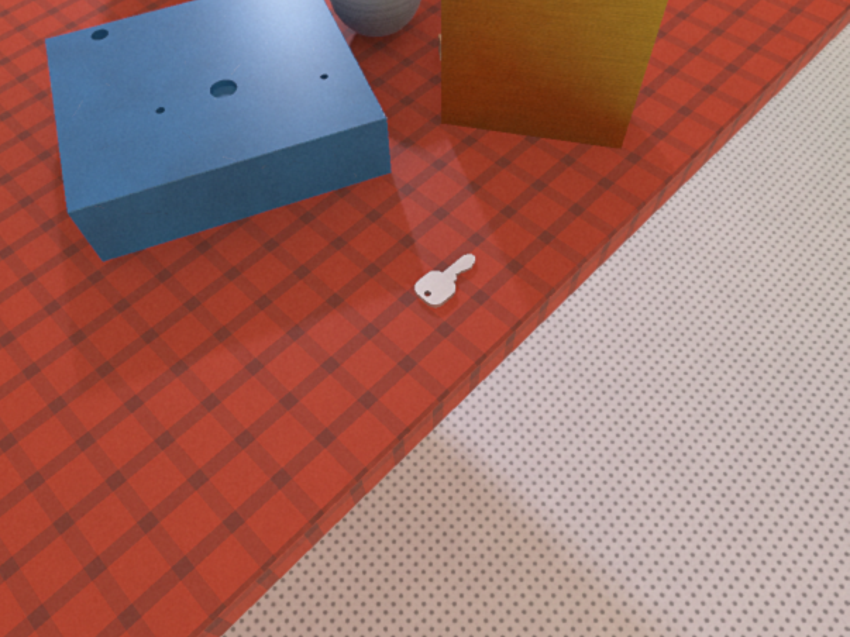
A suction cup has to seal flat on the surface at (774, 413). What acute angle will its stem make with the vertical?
0 degrees.

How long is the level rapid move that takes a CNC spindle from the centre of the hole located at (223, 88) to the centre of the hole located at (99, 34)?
106 millimeters.

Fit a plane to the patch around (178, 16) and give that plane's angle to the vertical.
90 degrees.

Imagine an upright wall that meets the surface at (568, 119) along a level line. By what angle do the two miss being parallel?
0 degrees.

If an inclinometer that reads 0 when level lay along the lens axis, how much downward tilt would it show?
59 degrees.

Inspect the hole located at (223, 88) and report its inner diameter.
17 millimeters.

